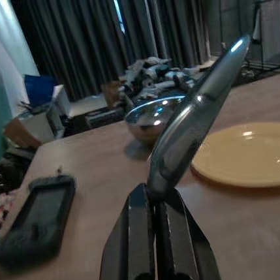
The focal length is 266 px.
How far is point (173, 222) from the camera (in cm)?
7.6
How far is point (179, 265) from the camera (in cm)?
6.6
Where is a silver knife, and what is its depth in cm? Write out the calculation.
Location: (196, 117)
Edges: (179, 105), (212, 124)
Span in the image = sqrt((212 - 179)**2 + (124 - 105)**2) = 38 px
Physical span ~ 1.3 cm
Depth = focal length * physical span / span in the image = 266 * 1.3 / 38 = 9.1 cm
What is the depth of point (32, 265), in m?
0.35
